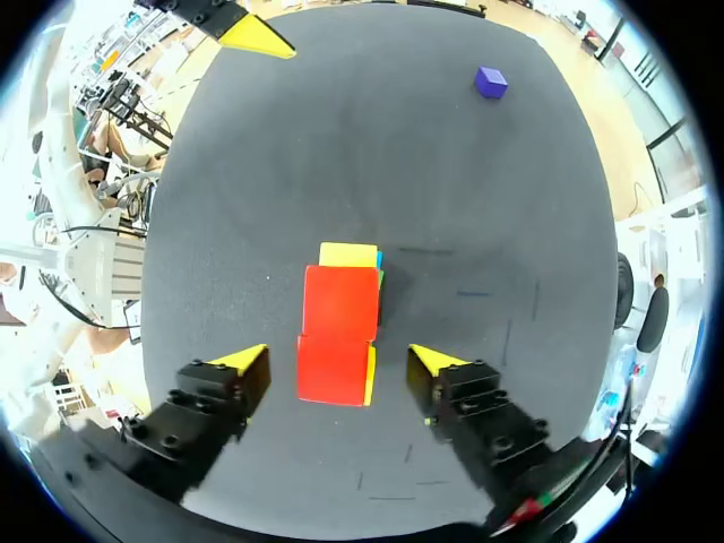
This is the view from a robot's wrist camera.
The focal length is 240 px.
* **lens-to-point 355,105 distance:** 9.0 inches.
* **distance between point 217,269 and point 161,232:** 5.0 inches.
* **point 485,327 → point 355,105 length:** 10.6 inches.
